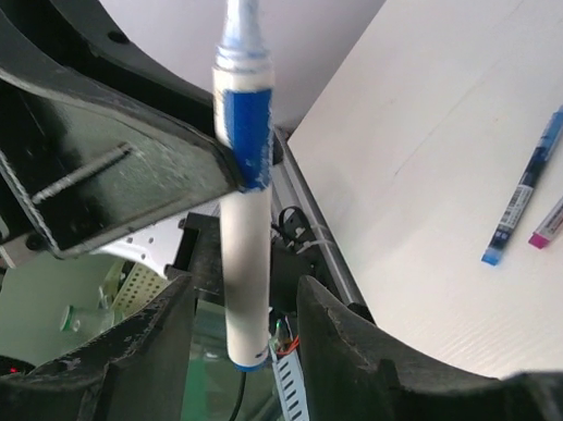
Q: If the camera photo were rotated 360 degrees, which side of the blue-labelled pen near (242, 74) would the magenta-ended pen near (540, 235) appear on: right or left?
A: Right
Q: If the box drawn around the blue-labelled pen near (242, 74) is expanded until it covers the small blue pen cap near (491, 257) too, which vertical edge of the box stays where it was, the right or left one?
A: Left
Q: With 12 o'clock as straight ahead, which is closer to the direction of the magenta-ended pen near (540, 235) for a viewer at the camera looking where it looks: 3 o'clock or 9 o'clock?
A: 3 o'clock
